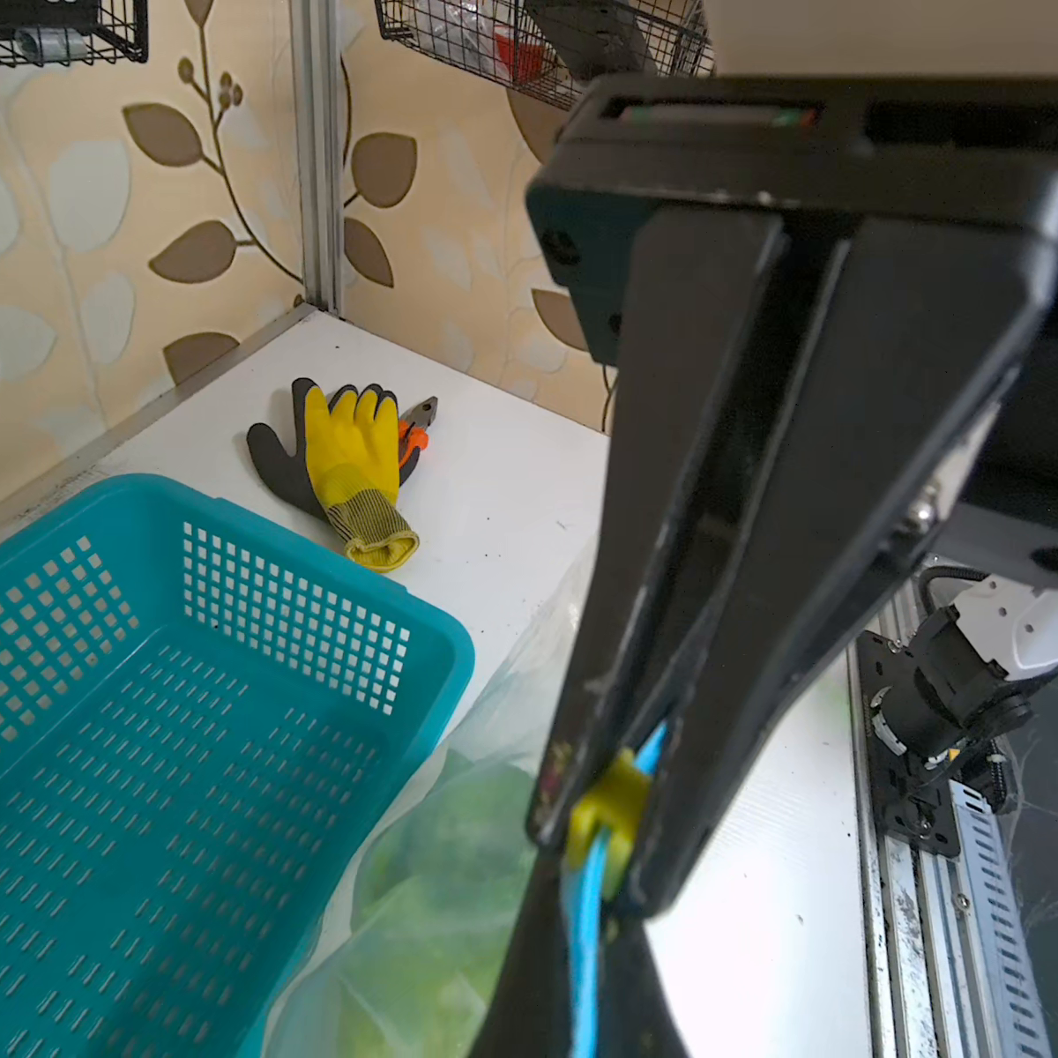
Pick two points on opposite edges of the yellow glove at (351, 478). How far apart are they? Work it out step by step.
Physical size ≈ 7.6 cm
Endpoints: (312, 485), (399, 471)
Size in pixels = √((399 - 312)² + (485 - 471)²) = 88 px
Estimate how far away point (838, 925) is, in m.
0.421
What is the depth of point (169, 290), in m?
0.560
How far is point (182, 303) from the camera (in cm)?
58.2
